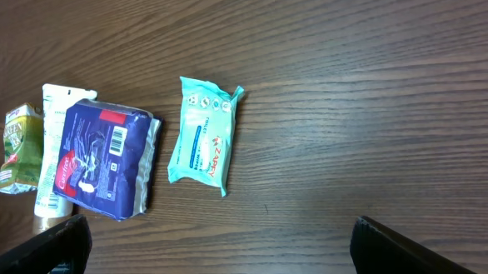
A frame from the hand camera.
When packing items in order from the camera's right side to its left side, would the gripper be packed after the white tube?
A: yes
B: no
B
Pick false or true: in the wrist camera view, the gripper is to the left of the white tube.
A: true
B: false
B
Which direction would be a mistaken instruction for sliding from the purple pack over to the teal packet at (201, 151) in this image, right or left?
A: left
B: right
A
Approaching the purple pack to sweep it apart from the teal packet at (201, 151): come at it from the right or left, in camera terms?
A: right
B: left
A
